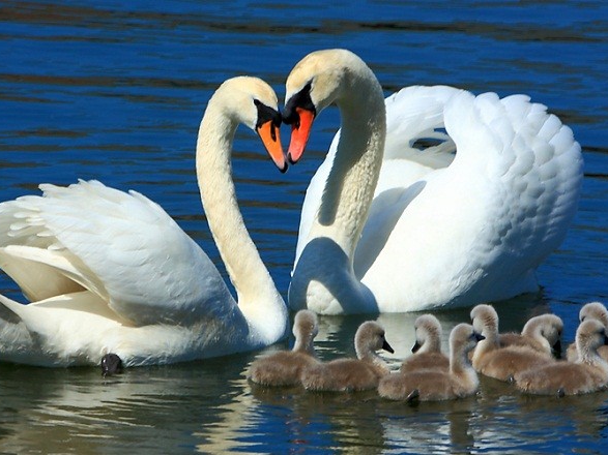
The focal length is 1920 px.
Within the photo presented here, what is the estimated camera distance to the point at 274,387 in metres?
11.2

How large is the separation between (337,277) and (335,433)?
109 inches

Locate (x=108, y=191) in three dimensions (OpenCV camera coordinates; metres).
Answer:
(-1.16, -0.21, 11.37)

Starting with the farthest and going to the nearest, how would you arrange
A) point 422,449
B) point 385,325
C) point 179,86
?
point 179,86 → point 385,325 → point 422,449

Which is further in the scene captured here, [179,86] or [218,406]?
[179,86]

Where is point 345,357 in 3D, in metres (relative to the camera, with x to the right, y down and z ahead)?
(0.26, 0.81, 12.00)

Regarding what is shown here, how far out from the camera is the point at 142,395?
433 inches

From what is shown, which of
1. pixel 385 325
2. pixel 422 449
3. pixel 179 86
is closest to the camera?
pixel 422 449

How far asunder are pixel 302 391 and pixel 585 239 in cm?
447

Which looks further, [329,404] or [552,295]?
[552,295]

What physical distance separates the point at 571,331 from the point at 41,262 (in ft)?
11.6

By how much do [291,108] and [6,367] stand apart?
2537 mm

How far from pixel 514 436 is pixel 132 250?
97.4 inches

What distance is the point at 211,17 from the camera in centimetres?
2262

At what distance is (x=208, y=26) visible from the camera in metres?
22.2

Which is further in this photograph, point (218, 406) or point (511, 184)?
point (511, 184)

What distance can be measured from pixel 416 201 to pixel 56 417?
392 cm

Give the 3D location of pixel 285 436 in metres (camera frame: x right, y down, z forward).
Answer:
(-0.10, 1.11, 10.20)

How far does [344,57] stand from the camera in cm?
1280

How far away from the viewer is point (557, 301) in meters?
13.5

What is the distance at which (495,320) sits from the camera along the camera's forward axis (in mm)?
11643

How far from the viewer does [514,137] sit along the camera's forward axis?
541 inches

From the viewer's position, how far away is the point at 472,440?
10174mm
